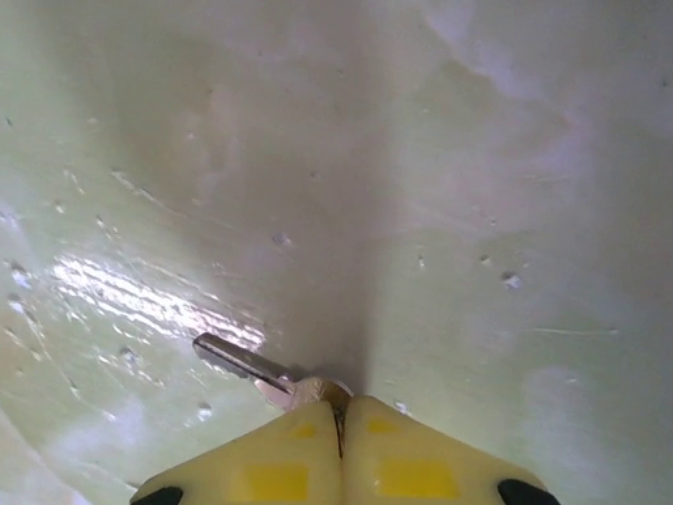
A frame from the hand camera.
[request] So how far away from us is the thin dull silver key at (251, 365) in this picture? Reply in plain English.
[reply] I'd say 9.9 centimetres.
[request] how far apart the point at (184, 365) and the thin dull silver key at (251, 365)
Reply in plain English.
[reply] 1.4 centimetres
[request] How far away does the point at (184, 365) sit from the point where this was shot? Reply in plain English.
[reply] About 10.1 centimetres.
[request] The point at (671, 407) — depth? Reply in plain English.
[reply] About 9.2 centimetres.
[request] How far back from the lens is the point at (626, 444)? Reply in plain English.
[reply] 9.3 centimetres, roughly.
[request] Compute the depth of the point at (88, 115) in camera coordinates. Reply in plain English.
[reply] 9.5 centimetres from the camera.
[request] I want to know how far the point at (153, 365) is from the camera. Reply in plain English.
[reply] It's roughly 10.1 centimetres from the lens.
